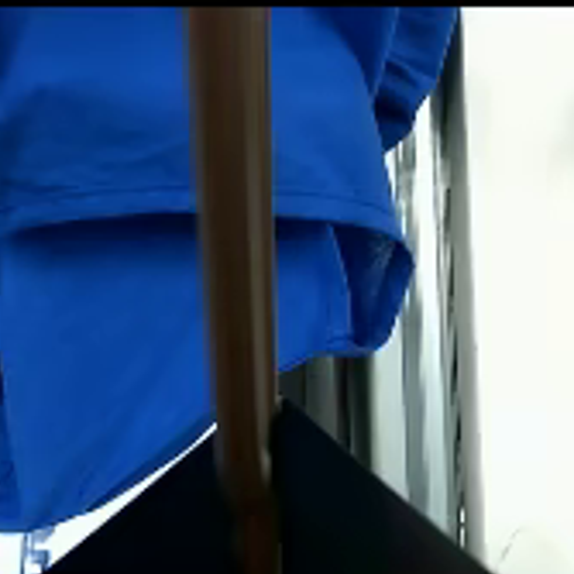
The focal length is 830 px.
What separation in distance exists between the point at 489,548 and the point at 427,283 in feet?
0.360

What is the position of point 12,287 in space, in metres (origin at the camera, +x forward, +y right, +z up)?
(0.227, -0.077, 0.000)

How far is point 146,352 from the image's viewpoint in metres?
0.242

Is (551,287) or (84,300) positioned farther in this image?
(551,287)

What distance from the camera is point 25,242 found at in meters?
0.225

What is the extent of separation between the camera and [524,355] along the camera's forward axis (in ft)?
1.122

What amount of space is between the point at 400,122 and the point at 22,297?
0.153 meters

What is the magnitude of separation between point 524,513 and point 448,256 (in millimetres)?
110

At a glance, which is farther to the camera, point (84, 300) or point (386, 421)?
point (386, 421)

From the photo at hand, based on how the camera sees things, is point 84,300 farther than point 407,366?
No

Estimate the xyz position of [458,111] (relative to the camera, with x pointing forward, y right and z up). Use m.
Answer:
(0.340, 0.069, 0.071)

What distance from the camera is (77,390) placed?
0.772 feet

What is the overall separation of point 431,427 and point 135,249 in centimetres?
15.3

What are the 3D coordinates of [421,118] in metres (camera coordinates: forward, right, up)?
(0.335, 0.053, 0.067)

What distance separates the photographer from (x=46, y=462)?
9.21 inches

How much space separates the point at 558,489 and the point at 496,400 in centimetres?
4.6

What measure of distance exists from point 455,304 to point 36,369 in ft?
0.574

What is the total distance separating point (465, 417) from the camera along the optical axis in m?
0.335

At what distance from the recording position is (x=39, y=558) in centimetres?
28.5

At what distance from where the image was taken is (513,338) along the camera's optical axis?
341 mm

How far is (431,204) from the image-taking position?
1.099ft
